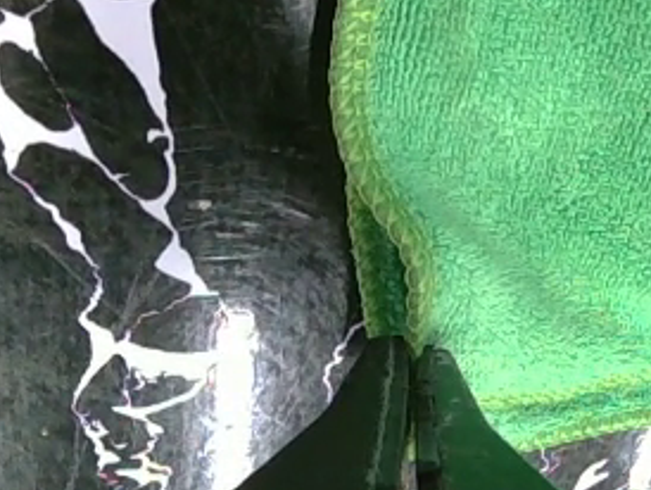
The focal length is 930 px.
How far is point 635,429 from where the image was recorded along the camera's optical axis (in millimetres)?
214

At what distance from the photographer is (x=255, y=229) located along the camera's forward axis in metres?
0.155

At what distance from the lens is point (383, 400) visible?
113 mm

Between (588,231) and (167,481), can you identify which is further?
(167,481)

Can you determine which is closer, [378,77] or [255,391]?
[378,77]

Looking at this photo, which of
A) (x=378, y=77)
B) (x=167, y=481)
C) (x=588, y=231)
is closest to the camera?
(x=378, y=77)

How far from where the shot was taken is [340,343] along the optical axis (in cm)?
17.5

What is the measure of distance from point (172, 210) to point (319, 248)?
0.086 ft

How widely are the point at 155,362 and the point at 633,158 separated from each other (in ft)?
0.298

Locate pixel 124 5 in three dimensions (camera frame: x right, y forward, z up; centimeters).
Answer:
(-2.7, 12.8, 3.2)

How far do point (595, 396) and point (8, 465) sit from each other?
11.5 cm

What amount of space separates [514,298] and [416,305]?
2.0cm

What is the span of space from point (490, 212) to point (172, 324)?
0.058 meters

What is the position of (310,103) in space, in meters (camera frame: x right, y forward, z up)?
(-0.002, 0.143, 0.022)

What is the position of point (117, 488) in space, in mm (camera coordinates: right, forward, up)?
(-40, 184, -47)

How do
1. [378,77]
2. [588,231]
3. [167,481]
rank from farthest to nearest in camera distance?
[167,481], [588,231], [378,77]

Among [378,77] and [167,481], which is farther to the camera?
[167,481]

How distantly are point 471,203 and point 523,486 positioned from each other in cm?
7.6

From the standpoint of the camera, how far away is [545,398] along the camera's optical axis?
184 millimetres

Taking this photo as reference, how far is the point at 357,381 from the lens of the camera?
121mm

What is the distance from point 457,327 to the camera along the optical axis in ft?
0.543

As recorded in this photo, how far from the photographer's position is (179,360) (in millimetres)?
168

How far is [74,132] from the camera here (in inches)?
5.41
